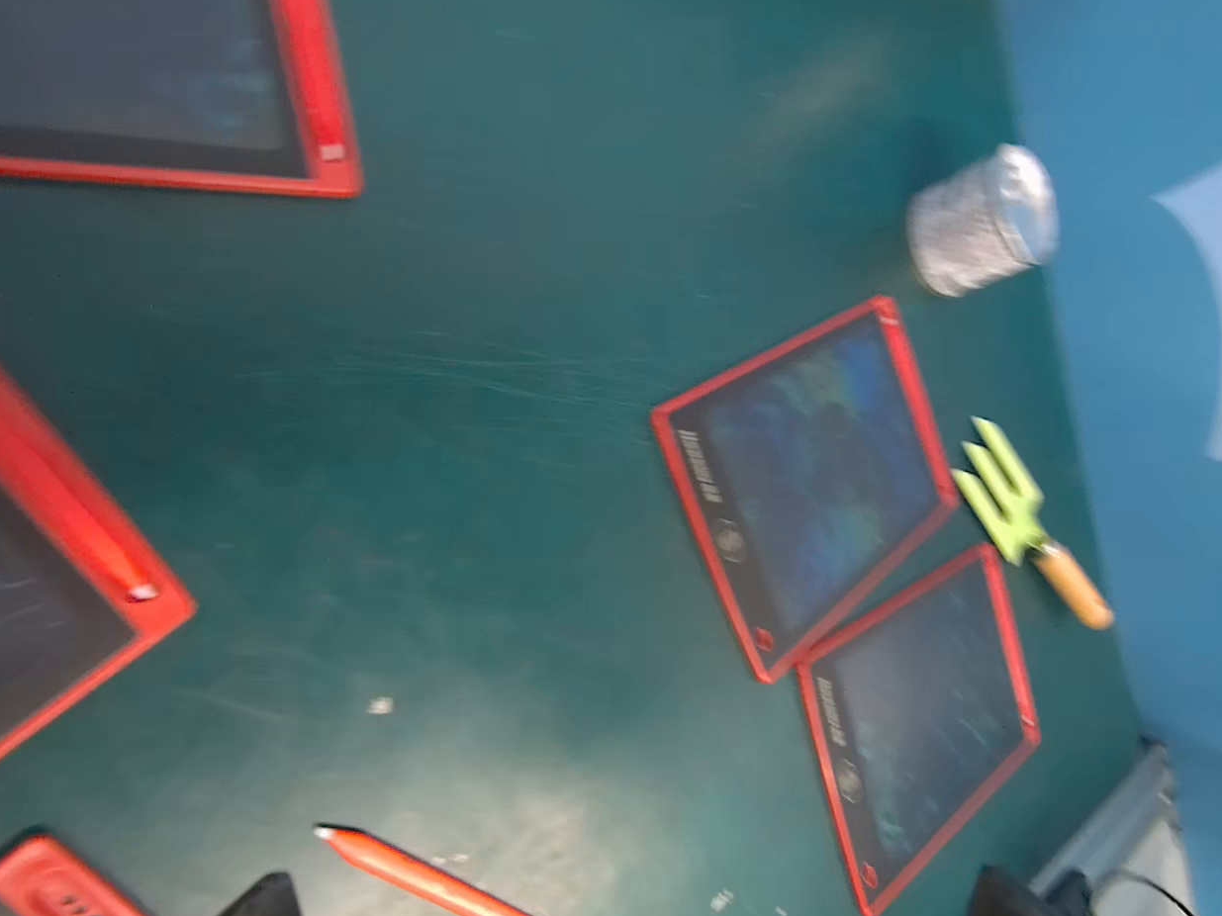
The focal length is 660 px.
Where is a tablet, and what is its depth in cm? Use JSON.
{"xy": [800, 444], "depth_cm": 37.6}
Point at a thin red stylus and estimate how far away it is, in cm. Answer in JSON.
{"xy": [352, 844], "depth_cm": 22.6}
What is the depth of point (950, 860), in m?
0.42
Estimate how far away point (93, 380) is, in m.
0.20
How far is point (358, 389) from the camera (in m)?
0.24
